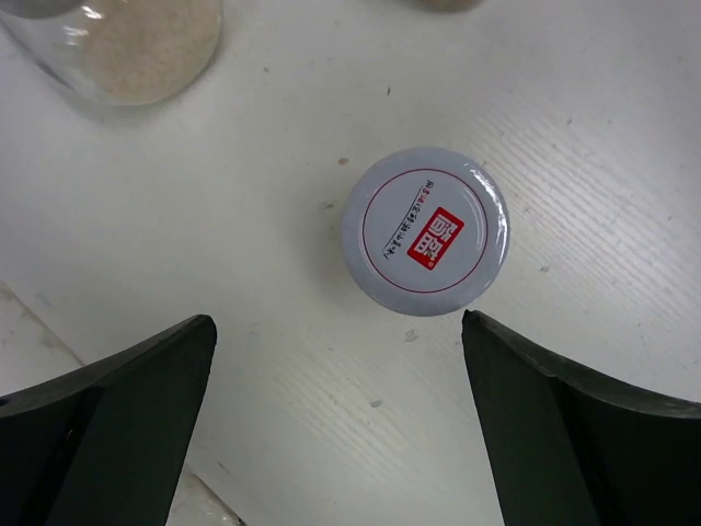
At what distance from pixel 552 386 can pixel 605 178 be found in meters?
0.195

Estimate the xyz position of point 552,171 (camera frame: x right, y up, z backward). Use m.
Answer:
(0.110, 0.052, -0.238)

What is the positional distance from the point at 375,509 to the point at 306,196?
0.630 feet

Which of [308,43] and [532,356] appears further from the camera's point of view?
[308,43]

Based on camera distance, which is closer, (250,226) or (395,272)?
(395,272)

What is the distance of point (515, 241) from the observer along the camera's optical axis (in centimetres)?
24.2

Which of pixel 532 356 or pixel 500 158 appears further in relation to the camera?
pixel 500 158

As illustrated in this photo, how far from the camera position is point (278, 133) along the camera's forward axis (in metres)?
0.251

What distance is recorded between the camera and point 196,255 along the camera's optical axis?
26.1 centimetres

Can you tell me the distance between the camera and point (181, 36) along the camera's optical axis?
0.220 meters

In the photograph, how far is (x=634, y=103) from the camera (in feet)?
0.759

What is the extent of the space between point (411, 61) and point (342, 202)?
8.7cm

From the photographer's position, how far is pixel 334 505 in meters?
0.263

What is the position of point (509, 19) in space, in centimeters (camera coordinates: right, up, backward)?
(8.6, 13.5, -23.5)

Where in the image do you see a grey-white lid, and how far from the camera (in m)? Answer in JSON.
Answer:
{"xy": [424, 230], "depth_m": 0.154}

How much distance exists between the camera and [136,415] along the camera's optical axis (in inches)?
3.83

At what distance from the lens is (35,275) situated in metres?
0.273

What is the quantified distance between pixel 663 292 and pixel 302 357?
0.206 m
